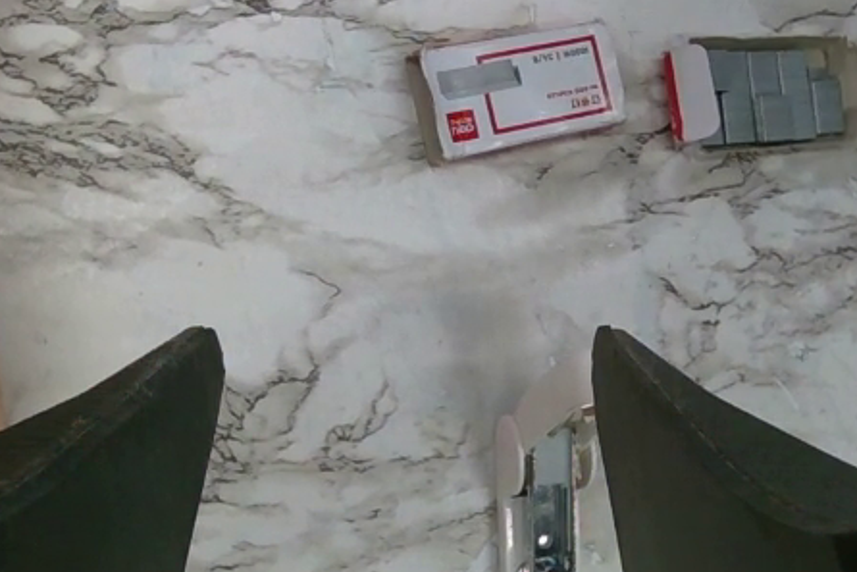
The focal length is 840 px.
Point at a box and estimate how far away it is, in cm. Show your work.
Pixel: (522, 89)
Opposite edges: (418, 108), (616, 69)
Size in the image = sqrt((616 - 418)**2 + (108 - 69)**2) = 202 px
Actual size ~ 7.0 cm
Depth = focal length * actual size / size in the image = 840 * 7.0 / 202 = 29.1 cm
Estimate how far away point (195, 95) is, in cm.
27.1
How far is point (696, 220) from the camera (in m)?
0.310
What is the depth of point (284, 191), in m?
0.276
